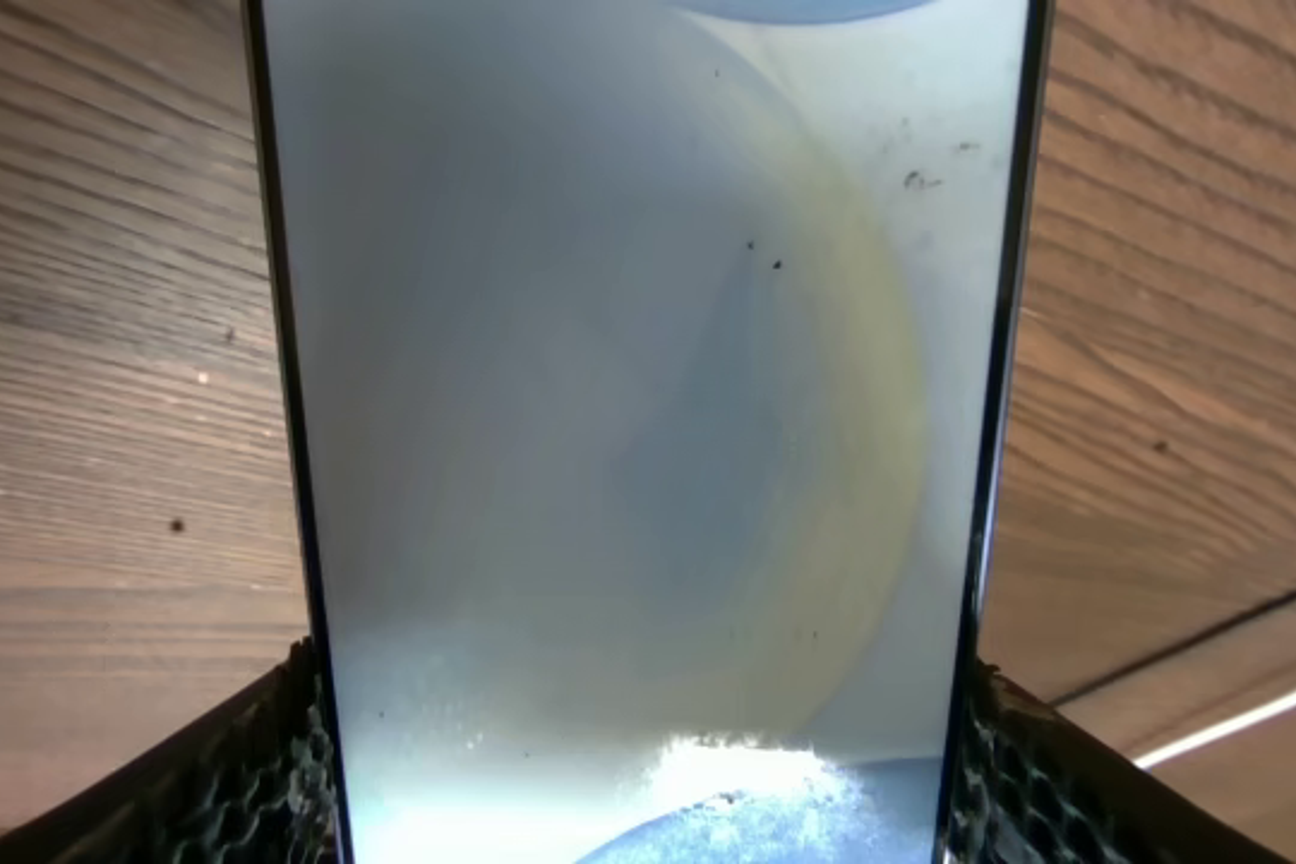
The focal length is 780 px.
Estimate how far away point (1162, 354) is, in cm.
20.8
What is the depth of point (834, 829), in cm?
9.6
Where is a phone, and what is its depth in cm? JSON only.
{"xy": [644, 212], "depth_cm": 6.9}
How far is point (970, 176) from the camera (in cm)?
6.9
